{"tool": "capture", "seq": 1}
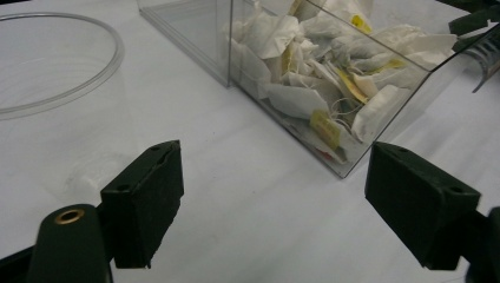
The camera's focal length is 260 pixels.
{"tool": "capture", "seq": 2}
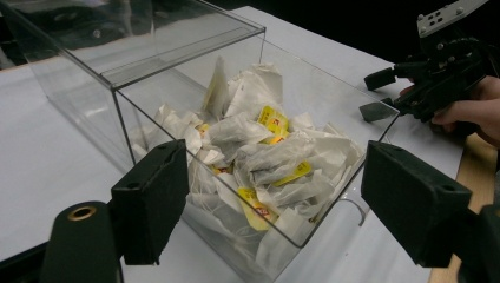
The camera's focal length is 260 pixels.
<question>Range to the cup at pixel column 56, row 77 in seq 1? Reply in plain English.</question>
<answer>Depth: 0.133 m.</answer>
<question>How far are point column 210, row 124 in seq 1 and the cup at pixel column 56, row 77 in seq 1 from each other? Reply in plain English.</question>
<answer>About 0.108 m.</answer>
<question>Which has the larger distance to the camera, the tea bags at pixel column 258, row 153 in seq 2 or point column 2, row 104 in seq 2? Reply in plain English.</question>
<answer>Point column 2, row 104 in seq 2 is more distant.</answer>
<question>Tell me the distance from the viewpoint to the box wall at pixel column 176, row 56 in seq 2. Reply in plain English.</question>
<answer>I'd say 0.186 m.</answer>
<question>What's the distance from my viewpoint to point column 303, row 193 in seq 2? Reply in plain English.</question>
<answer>0.173 m.</answer>
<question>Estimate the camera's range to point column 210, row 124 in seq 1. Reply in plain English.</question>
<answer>About 0.215 m.</answer>
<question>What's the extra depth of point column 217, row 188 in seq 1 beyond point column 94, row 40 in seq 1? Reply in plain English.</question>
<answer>Looks like 0.048 m.</answer>
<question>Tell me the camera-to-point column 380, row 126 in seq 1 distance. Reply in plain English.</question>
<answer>Estimated at 0.153 m.</answer>
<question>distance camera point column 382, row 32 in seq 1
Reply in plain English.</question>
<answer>0.235 m from the camera.</answer>
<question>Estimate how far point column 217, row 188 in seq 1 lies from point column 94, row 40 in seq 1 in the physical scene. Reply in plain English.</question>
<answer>I'd say 0.112 m.</answer>
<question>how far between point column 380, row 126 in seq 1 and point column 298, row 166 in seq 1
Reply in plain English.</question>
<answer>The distance is about 0.066 m.</answer>
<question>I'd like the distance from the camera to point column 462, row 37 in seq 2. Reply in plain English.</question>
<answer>Its depth is about 0.264 m.</answer>
